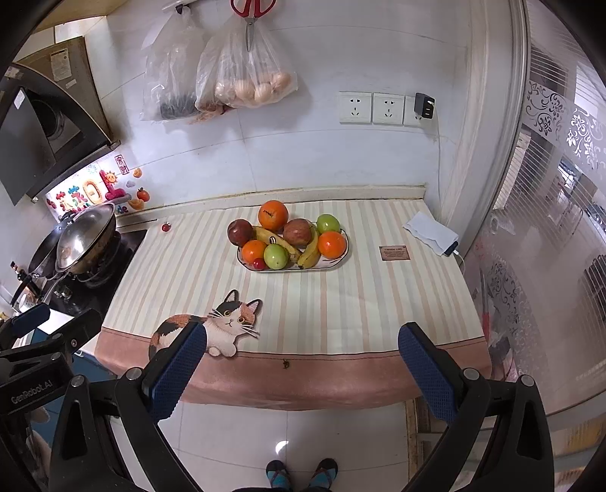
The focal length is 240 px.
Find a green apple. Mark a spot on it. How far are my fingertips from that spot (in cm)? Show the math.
Where the fingertips would meet: at (303, 322), depth ≈ 12.9 cm
Green apple: at (274, 255), depth ≈ 51.0 cm
Forward = object depth − fingertip depth = 51.0 − 12.9 = 38.1 cm
Right of the fingertips ≈ -5.9 cm
Down from the fingertips ≈ -4.2 cm
Straight-line distance = √(forward² + right² + down²) = √(38.1² + (-5.9)² + (-4.2)²) = 38.8 cm
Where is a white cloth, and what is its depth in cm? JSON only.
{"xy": [421, 226], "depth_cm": 59.1}
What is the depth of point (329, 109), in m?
0.52
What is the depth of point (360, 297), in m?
0.49
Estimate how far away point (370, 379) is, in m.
0.37
